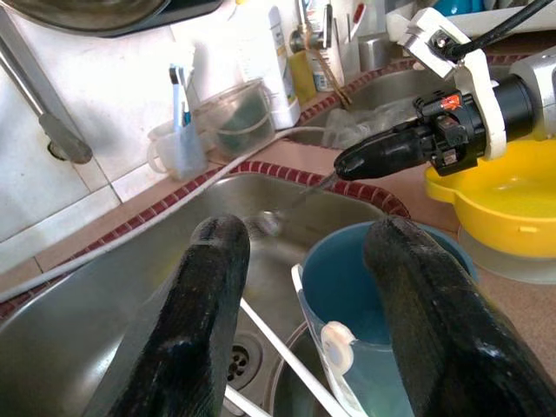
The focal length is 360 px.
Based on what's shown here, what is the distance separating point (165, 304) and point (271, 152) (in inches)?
19.68

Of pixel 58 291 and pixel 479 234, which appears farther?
pixel 58 291

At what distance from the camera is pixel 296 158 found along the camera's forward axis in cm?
51.2

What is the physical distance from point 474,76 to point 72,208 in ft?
1.642

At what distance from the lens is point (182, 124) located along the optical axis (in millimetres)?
507

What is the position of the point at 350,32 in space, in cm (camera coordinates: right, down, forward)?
(15.4, -37.4, 75.4)

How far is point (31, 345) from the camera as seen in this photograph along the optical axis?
39.0cm

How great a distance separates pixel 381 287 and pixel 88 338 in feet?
1.545

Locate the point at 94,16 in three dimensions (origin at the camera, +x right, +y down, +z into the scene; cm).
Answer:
(-21.8, -22.3, 41.0)

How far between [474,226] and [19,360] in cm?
46.3

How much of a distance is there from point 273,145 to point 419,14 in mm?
358

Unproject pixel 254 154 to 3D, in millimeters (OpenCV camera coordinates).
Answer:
(-40, -82, 556)

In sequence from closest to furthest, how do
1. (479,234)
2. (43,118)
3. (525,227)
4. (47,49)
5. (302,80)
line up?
(525,227) → (479,234) → (43,118) → (47,49) → (302,80)

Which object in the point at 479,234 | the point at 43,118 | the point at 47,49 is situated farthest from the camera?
the point at 47,49

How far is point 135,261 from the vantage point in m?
0.474

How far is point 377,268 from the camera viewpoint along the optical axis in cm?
9.9

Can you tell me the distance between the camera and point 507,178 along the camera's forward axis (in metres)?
0.291

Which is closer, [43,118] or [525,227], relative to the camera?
[525,227]

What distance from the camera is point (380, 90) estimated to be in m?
0.778

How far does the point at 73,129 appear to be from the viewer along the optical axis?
1.528 ft

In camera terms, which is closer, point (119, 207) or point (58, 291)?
point (58, 291)

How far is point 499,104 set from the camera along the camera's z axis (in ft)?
0.777

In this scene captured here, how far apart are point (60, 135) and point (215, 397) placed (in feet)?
1.374
